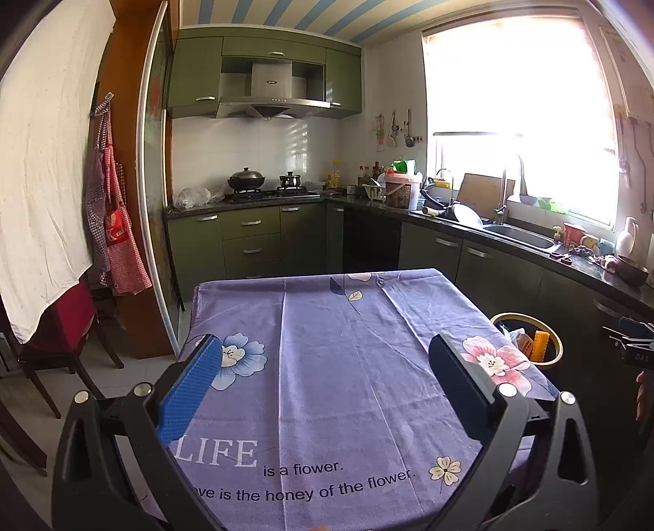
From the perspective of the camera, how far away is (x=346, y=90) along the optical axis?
1.915 m

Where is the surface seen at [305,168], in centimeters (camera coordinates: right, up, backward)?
(-19.9, 99.2, -237.7)

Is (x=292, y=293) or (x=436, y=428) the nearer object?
(x=436, y=428)

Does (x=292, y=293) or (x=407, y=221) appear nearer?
(x=292, y=293)

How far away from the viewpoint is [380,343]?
0.419 meters

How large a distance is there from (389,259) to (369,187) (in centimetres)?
67.9

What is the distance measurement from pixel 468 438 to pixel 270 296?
19.34 inches

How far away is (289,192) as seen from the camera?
2.096 m

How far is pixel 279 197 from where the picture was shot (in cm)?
190.9

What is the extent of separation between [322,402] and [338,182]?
2.387 m

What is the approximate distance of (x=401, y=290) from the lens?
1.979 feet

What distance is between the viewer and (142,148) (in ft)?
2.876

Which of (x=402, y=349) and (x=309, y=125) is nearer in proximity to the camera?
(x=402, y=349)

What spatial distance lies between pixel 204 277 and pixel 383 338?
66.47 inches

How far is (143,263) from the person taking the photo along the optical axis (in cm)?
103.3

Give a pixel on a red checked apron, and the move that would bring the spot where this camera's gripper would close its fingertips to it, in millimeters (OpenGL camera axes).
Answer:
[119,245], offset (-985, 142, -772)

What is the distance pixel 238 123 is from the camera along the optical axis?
6.346 ft

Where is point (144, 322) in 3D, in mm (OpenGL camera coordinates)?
(-1026, -310, -1141)
